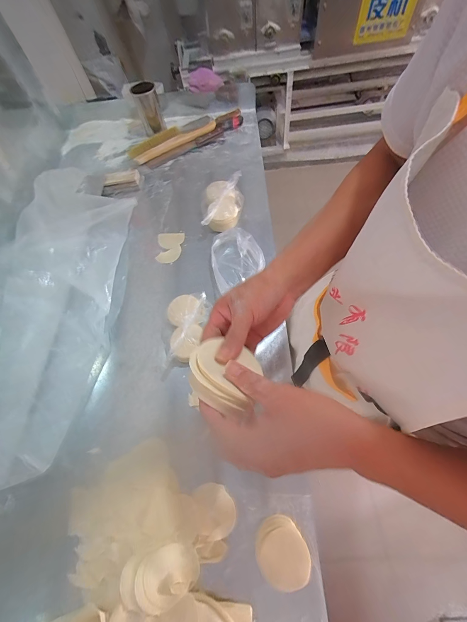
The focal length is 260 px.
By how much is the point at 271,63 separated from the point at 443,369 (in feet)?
7.50

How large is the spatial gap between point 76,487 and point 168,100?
4.605 ft

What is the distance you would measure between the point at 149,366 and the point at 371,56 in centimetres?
236.5

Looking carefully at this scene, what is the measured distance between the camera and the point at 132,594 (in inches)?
18.28

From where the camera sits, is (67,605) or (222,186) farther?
(222,186)

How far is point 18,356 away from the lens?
665 millimetres

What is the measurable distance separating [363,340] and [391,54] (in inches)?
94.20

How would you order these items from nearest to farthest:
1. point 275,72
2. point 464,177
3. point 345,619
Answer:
point 464,177 → point 345,619 → point 275,72

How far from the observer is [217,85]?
1100 mm

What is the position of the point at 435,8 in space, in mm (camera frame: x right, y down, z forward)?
(1151, -1728, 1496)

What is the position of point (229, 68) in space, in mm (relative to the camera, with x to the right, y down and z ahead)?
(-23, -1553, 1678)

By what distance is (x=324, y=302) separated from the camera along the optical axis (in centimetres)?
39.3

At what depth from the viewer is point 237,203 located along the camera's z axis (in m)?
0.82

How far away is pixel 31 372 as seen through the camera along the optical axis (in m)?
0.67

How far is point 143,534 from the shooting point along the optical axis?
0.52 metres

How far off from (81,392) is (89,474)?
19.0 cm

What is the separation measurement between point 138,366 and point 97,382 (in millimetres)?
104

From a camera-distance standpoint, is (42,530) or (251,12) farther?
(251,12)

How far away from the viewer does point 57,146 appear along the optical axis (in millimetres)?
1080

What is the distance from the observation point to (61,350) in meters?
0.68

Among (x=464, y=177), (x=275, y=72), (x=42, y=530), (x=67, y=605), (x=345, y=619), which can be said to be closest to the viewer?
(x=464, y=177)

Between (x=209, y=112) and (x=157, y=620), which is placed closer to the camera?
(x=157, y=620)

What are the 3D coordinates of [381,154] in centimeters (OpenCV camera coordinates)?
(19.4, -20.5, 34.3)
